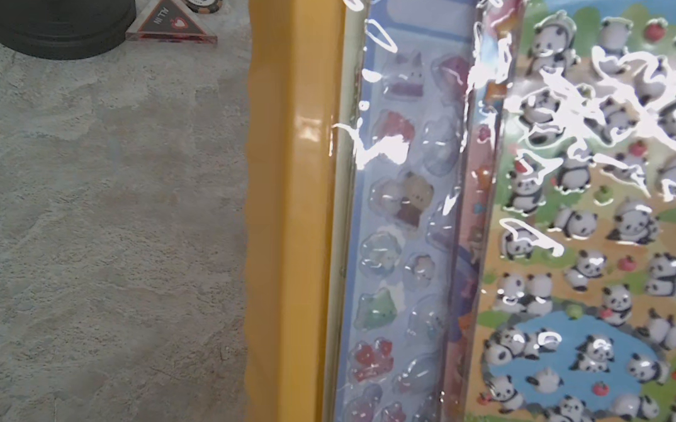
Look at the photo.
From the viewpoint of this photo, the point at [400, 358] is 5 in away.
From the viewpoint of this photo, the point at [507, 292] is 5 in away.
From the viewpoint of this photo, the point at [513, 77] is 5 in away.
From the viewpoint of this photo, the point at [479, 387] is 5 in away.
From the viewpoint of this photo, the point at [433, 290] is 5 in away.
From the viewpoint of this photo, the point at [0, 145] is 9 in away.
